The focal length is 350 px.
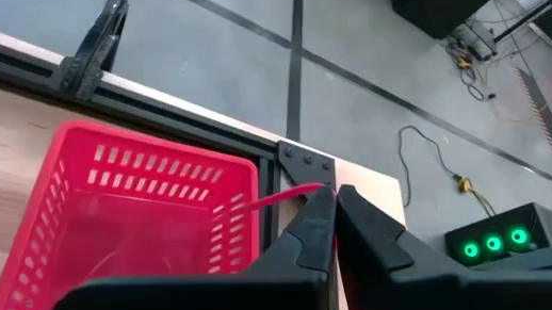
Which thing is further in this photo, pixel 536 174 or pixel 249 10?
pixel 536 174

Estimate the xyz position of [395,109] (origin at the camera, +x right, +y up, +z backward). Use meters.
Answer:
(0.760, 0.290, -2.122)

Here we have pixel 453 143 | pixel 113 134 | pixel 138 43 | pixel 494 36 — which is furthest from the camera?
pixel 494 36

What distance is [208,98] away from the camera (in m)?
1.418

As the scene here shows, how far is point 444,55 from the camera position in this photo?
9.715 feet

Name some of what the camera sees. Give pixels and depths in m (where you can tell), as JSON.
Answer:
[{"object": "red basket", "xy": [117, 215], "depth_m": 0.231}, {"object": "clamp", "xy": [92, 46], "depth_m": 0.241}, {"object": "thin red rubber band", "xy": [294, 192]}]

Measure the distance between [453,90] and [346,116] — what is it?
1440 millimetres

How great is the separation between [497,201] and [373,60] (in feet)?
4.215

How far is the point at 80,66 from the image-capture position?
9.31 inches

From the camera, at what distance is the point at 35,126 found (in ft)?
0.768

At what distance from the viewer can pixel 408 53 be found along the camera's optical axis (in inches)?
102.75

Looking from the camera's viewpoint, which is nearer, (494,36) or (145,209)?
(145,209)

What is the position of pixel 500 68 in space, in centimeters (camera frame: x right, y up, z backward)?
(250.9, 96.3, -361.6)

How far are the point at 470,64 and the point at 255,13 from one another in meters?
2.413

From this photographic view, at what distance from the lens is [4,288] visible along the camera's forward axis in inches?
5.85

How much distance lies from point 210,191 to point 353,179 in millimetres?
168

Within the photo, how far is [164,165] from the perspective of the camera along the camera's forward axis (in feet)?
0.735

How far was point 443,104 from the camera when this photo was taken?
2.504 m
